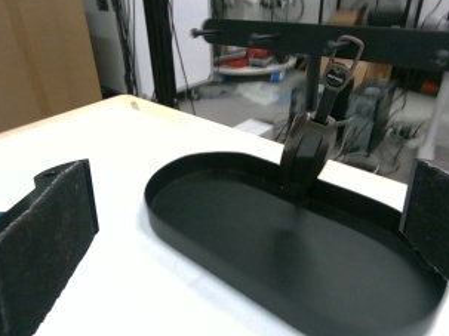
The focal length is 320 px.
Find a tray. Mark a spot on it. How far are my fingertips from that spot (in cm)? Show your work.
Where the fingertips would meet: pixel (238, 176), depth ≈ 11.2 cm
Tray: pixel (311, 252), depth ≈ 30.4 cm
Ahead = object depth − fingertip depth = 30.4 − 11.2 = 19.2 cm
Right of the fingertips ≈ 8.4 cm
Down from the fingertips ≈ 8.3 cm
Straight-line distance = √(ahead² + right² + down²) = √(19.2² + 8.4² + 8.3²) = 22.5 cm
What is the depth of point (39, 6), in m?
1.733
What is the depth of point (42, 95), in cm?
189.8
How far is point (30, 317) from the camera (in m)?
0.062
